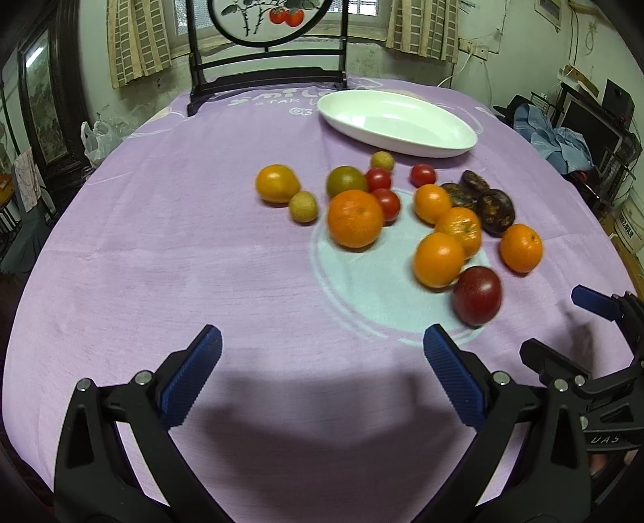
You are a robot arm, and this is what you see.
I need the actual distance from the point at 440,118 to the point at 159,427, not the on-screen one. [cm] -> around 51.7 centimeters
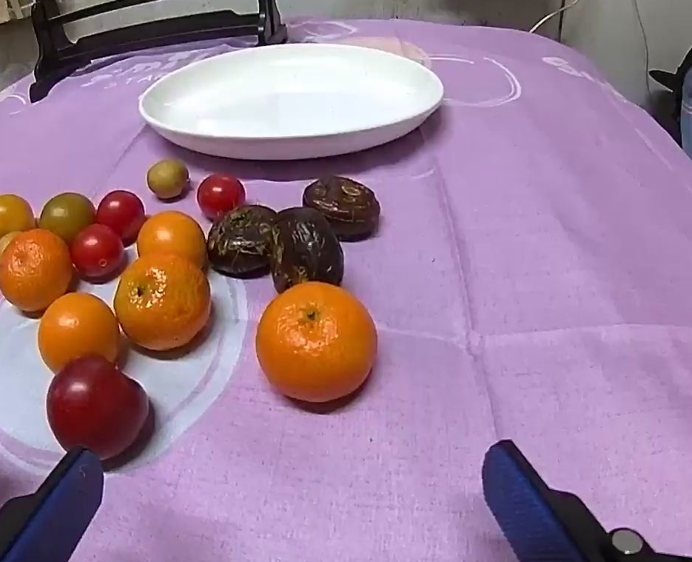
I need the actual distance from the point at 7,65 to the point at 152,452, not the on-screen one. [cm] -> around 157.7 centimeters
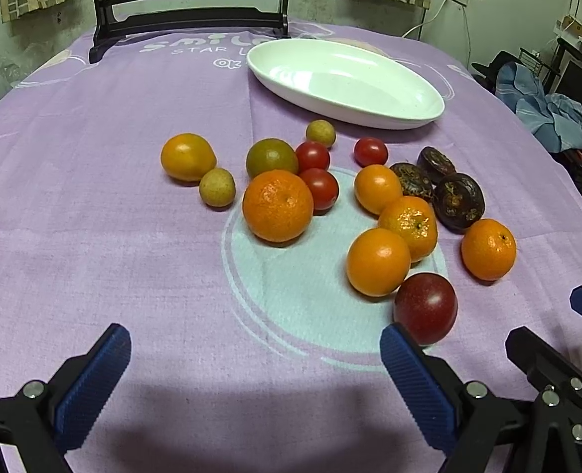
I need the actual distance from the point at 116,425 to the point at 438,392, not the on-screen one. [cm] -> around 14.0 centimeters
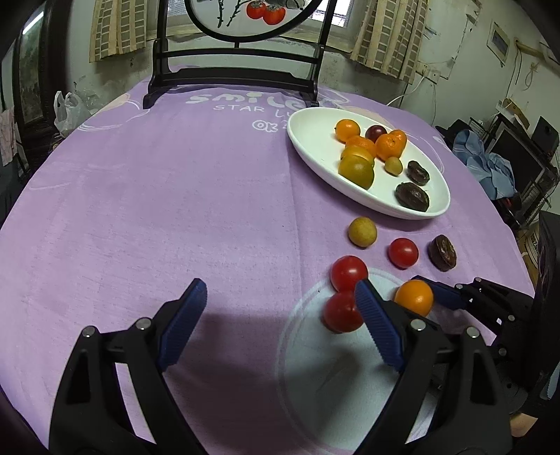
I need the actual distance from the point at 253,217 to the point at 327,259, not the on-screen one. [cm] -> around 7.3 centimeters
